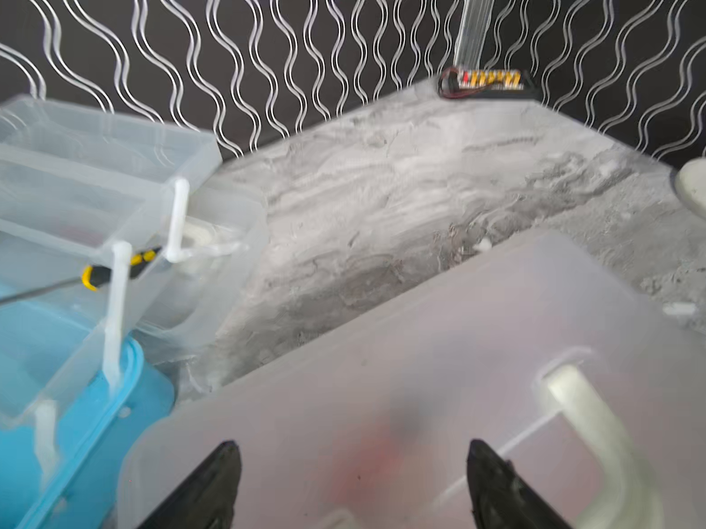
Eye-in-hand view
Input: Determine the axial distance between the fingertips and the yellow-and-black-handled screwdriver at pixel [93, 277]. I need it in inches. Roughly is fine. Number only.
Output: 5
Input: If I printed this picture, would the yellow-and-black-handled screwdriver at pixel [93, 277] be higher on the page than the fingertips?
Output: yes
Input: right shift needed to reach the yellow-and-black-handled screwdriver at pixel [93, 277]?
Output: no
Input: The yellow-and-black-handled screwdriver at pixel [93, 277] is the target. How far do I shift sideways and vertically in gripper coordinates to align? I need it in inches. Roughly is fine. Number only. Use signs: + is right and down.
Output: (-7, 1)
